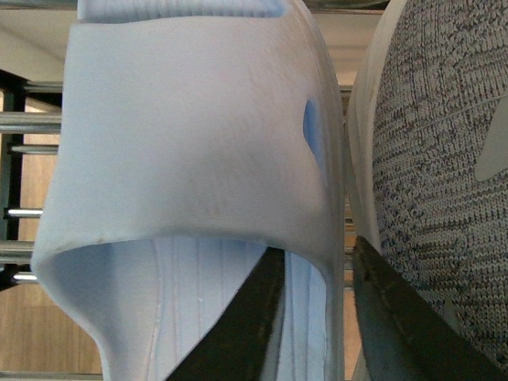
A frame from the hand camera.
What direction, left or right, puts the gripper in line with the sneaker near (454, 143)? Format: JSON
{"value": "right"}
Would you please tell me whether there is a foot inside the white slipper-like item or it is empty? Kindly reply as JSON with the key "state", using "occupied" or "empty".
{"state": "empty"}
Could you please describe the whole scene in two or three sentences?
A white slipper-like shoe with a wide, smooth strap and a ribbed, pale footbed rests on a rack of metal bars. To its right is a grey knitted shoe with a pale edge, and a light wooden surface shows between the bars. The dark, blurry tips of a gripper reach in from the bottom of the picture.
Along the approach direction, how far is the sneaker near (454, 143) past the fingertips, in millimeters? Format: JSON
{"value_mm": 13}
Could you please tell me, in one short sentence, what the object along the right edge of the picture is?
It is a grey knitted shoe with a pale edge.
